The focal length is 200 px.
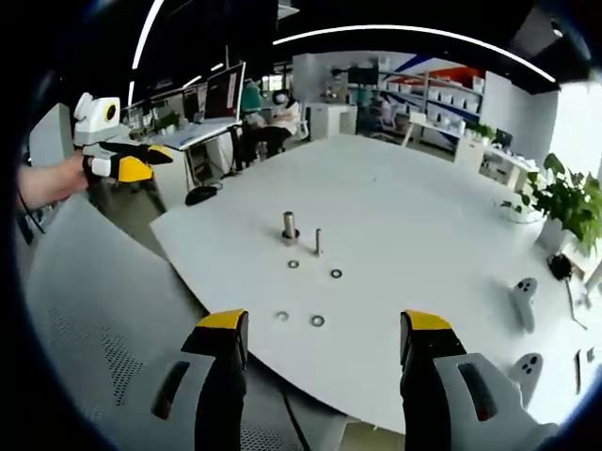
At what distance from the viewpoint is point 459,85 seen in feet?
9.827

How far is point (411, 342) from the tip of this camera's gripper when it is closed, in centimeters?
6.7

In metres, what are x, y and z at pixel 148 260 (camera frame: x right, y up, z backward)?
(-0.354, -0.073, -0.300)

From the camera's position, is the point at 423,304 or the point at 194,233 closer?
the point at 423,304

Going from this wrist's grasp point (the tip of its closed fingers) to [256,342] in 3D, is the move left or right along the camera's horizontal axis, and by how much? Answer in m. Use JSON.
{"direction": "left", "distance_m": 0.096}

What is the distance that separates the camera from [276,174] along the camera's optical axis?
66.2 cm

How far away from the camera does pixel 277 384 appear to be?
0.188m

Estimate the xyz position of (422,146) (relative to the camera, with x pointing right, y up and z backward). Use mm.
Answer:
(2558, 1933, -4073)

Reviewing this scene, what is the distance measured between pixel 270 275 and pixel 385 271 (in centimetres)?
20.3

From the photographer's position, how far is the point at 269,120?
2.303 m

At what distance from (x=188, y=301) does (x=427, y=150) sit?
15.741 feet

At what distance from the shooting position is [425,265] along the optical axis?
344 mm

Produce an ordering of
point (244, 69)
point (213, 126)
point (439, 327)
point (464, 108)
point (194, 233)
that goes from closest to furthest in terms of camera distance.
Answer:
1. point (439, 327)
2. point (194, 233)
3. point (244, 69)
4. point (213, 126)
5. point (464, 108)

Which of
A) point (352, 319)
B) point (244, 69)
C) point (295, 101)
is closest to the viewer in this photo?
point (352, 319)

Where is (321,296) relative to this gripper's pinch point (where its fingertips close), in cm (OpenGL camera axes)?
(-0.5, -5.5, -17.1)

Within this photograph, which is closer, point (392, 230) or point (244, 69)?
point (392, 230)

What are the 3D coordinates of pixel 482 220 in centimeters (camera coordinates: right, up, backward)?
(52.0, 1.7, -47.0)

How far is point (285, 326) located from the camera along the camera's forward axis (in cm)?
25.7

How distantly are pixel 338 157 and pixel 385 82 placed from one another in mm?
5180

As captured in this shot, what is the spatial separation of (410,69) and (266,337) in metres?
5.963

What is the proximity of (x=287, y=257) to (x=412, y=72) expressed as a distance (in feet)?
18.937

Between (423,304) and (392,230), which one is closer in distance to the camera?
(423,304)

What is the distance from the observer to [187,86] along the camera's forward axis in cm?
319.3

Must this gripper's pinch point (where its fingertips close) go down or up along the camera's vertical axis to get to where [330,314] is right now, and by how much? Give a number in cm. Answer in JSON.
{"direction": "down", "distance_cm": 7.6}

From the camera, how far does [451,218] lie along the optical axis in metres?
0.472

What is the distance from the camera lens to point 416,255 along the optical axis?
367 millimetres

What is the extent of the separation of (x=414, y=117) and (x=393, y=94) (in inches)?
110.34
